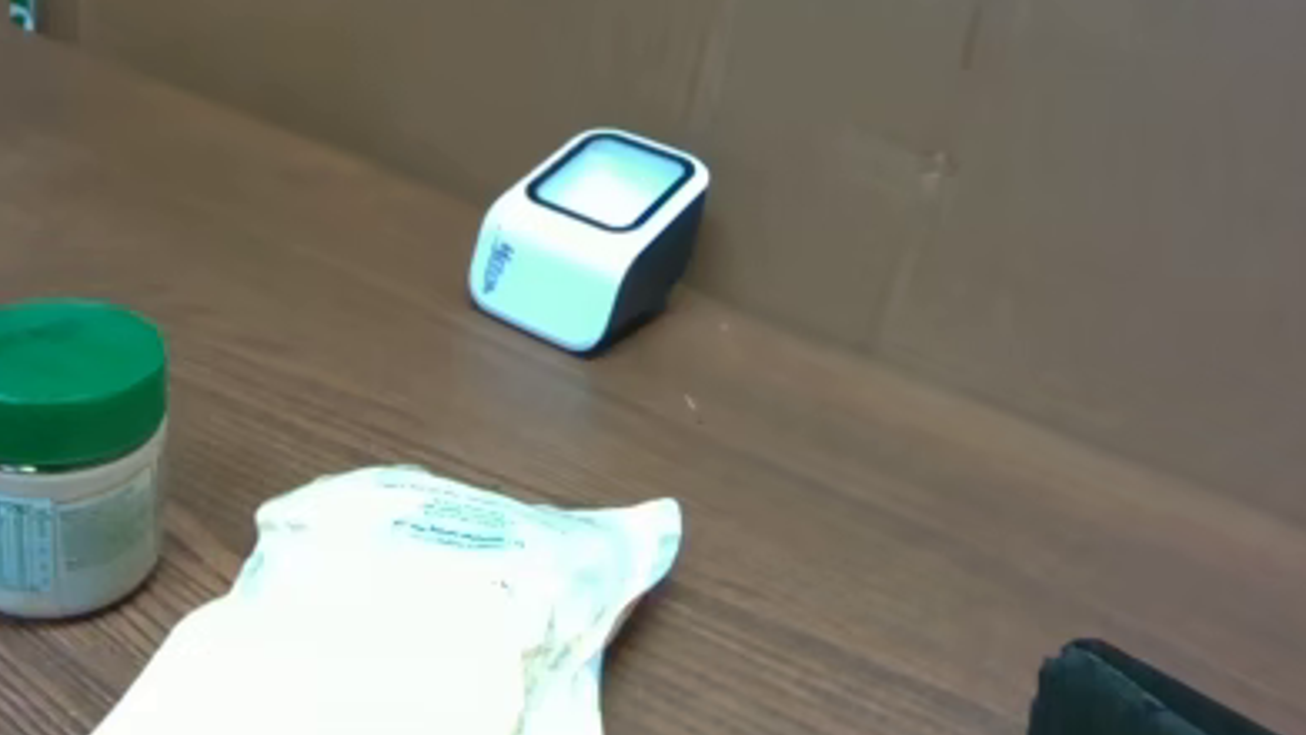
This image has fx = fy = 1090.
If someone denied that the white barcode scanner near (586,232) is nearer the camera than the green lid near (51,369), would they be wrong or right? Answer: right
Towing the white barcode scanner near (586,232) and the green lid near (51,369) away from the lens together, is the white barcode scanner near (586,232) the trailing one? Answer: no
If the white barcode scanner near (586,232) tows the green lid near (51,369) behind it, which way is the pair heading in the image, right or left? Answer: right
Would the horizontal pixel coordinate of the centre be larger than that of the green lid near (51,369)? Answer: yes
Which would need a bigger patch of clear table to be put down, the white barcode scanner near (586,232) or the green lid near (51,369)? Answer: the white barcode scanner
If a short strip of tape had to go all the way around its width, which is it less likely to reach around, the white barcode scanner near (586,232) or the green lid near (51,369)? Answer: the white barcode scanner
